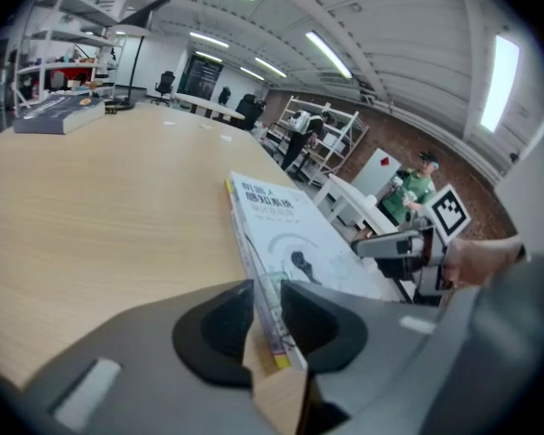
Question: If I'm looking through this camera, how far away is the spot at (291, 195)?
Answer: 28.5 centimeters

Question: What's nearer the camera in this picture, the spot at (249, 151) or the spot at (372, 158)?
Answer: the spot at (249, 151)

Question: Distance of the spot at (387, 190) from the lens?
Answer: 221.9 centimeters

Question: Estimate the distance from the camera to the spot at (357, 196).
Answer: 105.9 centimeters

